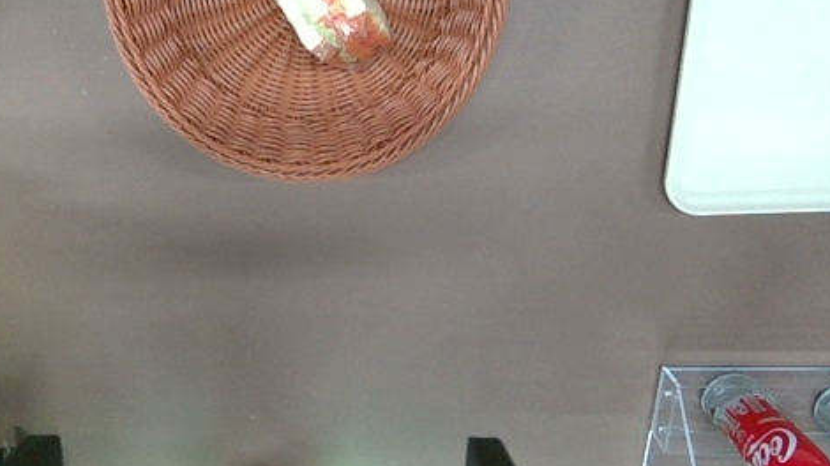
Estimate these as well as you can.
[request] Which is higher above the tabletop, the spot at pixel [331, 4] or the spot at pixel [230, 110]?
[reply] the spot at pixel [331, 4]
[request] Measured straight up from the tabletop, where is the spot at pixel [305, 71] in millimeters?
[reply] 15 mm
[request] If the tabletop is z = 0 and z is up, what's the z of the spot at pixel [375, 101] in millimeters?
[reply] 17 mm
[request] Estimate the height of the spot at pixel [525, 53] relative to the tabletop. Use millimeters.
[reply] 0 mm
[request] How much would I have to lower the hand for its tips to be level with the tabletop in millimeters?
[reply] 444 mm
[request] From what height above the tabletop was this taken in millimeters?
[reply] 575 mm
